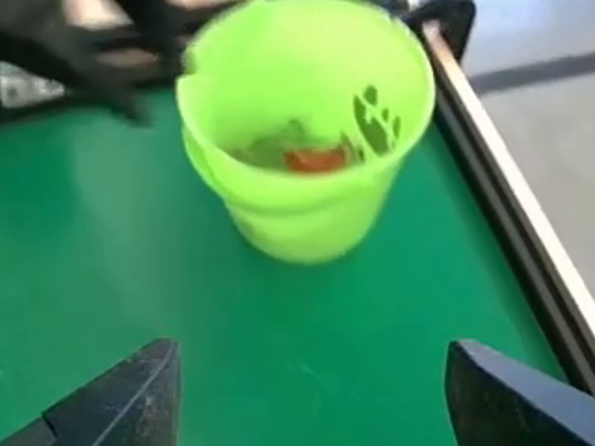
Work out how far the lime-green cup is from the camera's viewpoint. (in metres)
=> About 0.413 meters
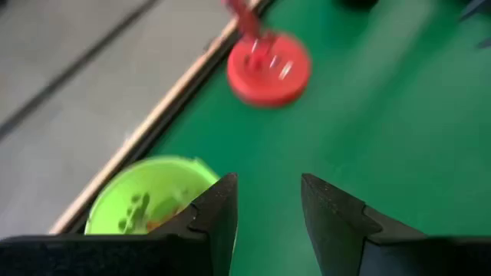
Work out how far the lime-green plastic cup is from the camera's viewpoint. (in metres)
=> About 0.328 meters
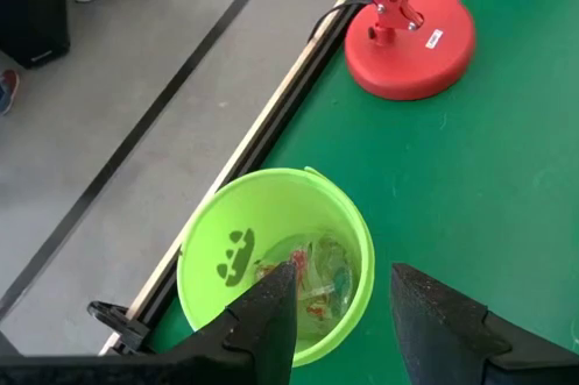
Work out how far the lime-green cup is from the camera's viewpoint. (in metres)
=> About 0.346 meters
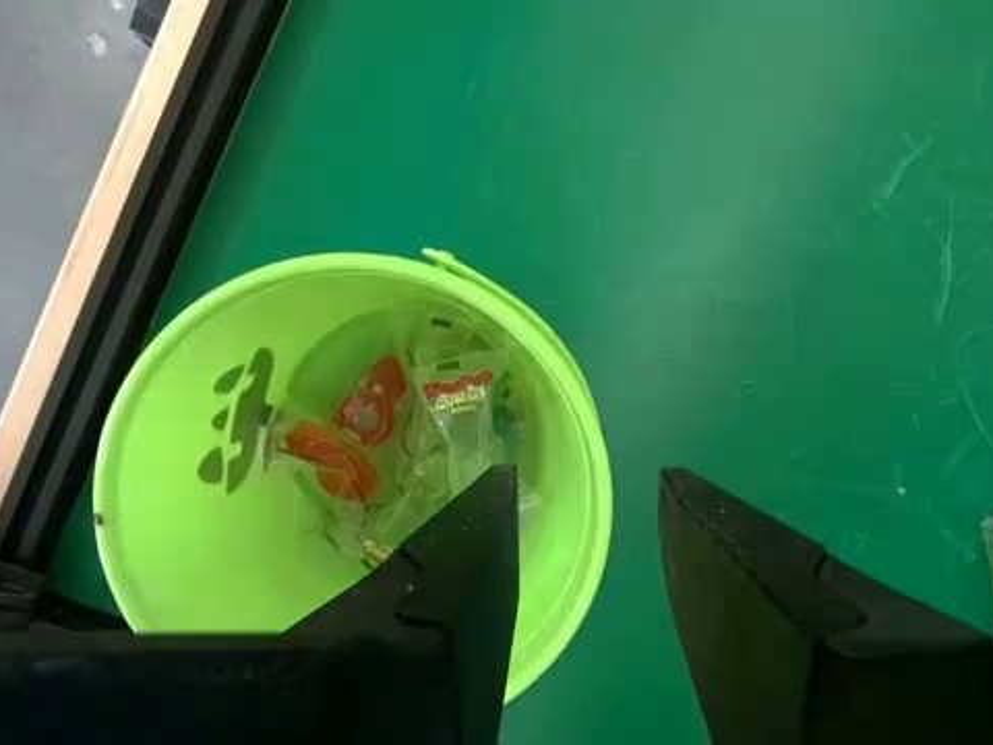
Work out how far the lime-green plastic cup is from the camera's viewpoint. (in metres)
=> About 0.236 meters
